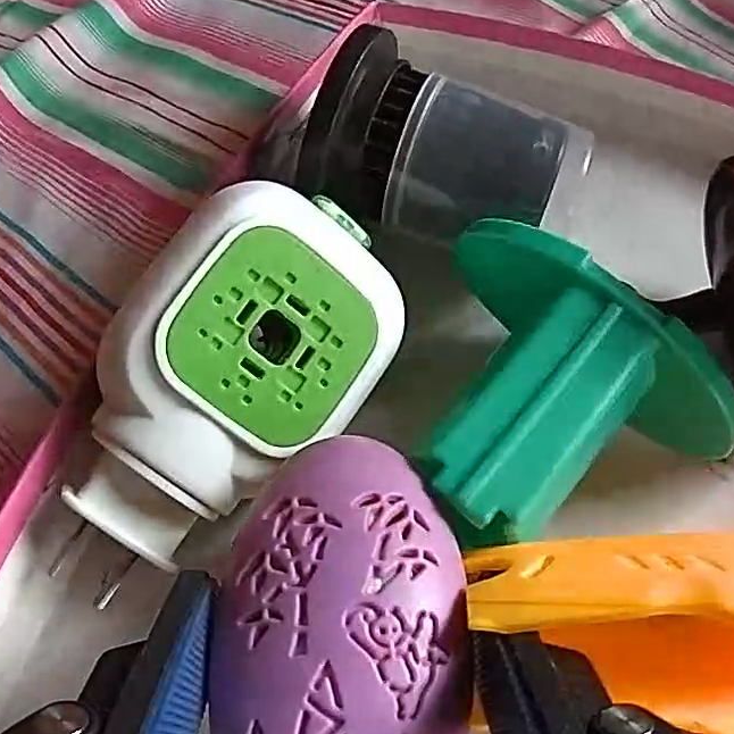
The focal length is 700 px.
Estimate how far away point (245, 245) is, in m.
0.124
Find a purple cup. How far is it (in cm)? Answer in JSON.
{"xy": [342, 651], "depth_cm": 9.8}
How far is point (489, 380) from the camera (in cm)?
12.7
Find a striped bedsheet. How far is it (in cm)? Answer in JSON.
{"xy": [7, 98], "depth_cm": 25.0}
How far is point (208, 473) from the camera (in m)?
0.124
